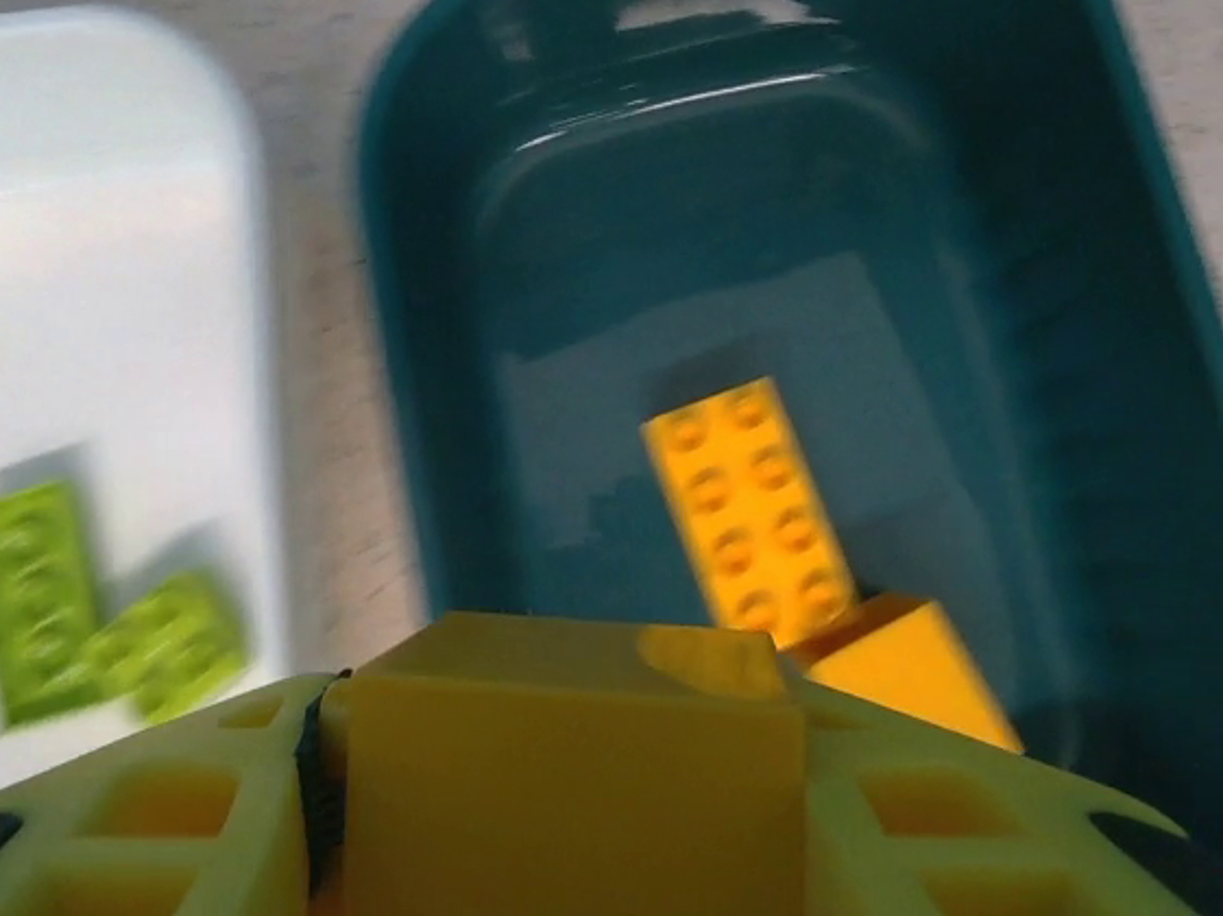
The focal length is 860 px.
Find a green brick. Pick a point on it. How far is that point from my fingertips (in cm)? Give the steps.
Where the fingertips would meet: pixel (547, 722), depth ~ 9.3 cm
Green brick: pixel (35, 576), depth ~ 23.6 cm
Ahead = object depth - fingertip depth = 23.6 - 9.3 = 14.3 cm
Right of the fingertips ~ -14.0 cm
Down from the fingertips ~ 1.3 cm
Distance = sqrt(ahead**2 + right**2 + down**2) = sqrt(14.3**2 + (-14.0)**2 + 1.3**2) = 20.1 cm
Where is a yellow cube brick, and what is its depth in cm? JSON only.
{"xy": [903, 657], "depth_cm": 19.1}
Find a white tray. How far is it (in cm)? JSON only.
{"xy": [55, 234], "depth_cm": 26.0}
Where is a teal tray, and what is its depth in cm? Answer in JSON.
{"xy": [816, 134], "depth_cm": 23.9}
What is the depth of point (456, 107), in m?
0.21
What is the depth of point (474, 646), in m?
0.07
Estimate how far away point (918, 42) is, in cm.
21.9
